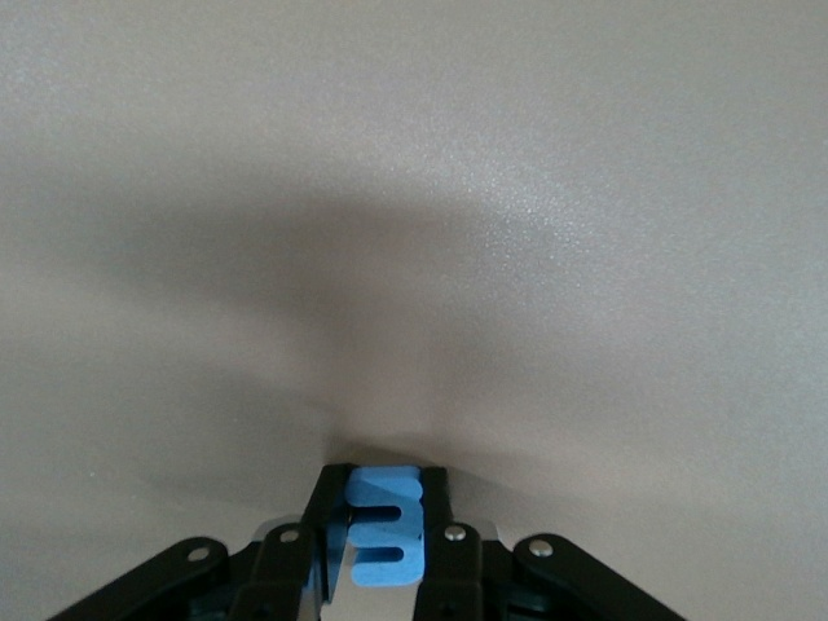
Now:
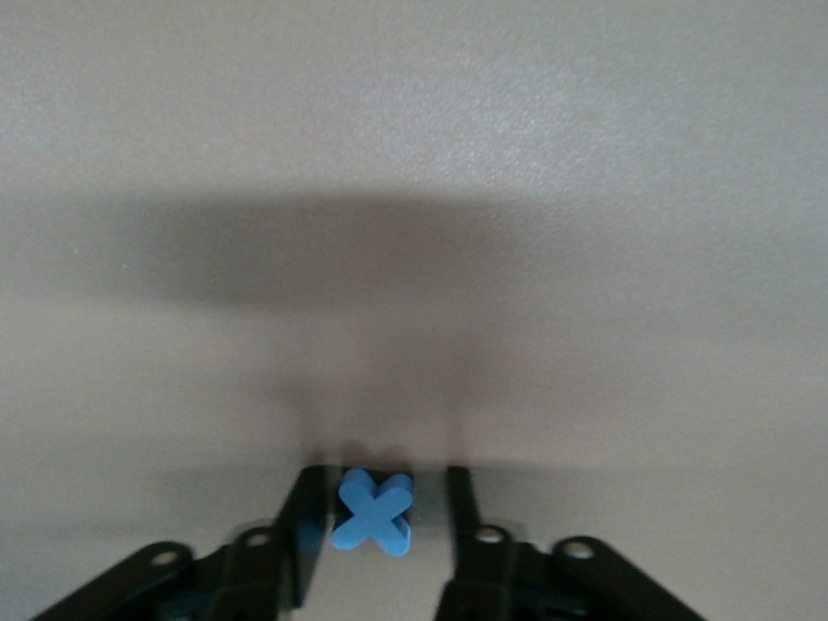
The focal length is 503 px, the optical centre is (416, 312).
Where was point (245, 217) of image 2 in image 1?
[254, 487]
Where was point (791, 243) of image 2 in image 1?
[690, 599]
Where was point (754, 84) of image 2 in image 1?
[686, 481]
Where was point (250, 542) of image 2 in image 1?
on the gripper
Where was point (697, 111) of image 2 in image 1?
[640, 490]
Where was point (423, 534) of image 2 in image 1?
out of view
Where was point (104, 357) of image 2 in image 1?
[89, 569]
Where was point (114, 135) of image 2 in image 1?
[158, 397]
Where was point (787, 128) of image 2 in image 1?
[703, 516]
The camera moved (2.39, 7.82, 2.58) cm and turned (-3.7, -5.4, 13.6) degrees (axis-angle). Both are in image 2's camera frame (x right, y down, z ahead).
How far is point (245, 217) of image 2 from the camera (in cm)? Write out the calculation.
Same point in image 1: (254, 487)
Lens distortion: small
With the camera's turn undone = (254, 487) rotated by (3.7, 5.4, -13.6) degrees = (347, 474)
Parallax in y = 474 - 217 = 257 px
Pixels from centre = 474 - 312 = 162 px
Depth = (focal length × move down - pixels from centre × move ahead) / parallax = (503 × 7.82 - 162 × 2.58) / 257 = (3933.46 - 417.96) / 257 = 3515.5 / 257 = 13.7 cm
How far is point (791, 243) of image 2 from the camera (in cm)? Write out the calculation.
Same point in image 1: (690, 599)
Lens distortion: small
With the camera's turn undone = (690, 599) rotated by (3.7, 5.4, -13.6) degrees = (805, 495)
Parallax in y = 495 - 243 = 252 px
Pixels from centre = 495 - 312 = 183 px
Depth = (focal length × move down - pixels from centre × move ahead) / parallax = (503 × 7.82 - 183 × 2.58) / 252 = (3933.46 - 472.14) / 252 = 3461.32 / 252 = 13.7 cm
